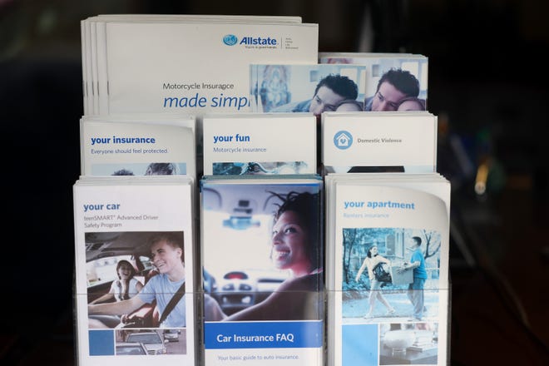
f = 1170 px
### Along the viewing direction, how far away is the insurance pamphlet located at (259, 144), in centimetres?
It's 98.1cm away.

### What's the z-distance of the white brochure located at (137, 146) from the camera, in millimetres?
Its depth is about 979mm.

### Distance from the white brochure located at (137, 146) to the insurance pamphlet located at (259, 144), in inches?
They're about 4.0in apart.

